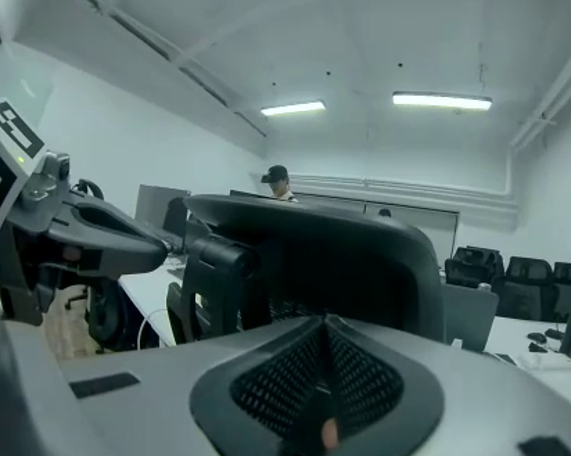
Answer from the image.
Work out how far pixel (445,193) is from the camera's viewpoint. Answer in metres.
2.689 m
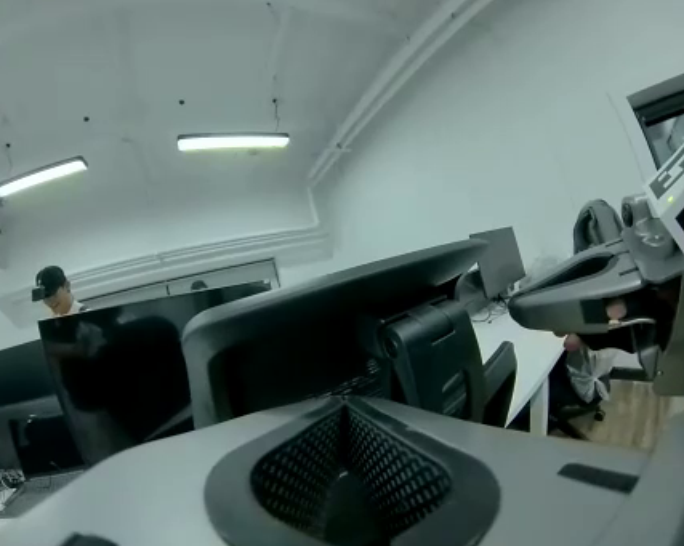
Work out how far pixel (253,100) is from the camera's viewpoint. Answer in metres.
2.442 m
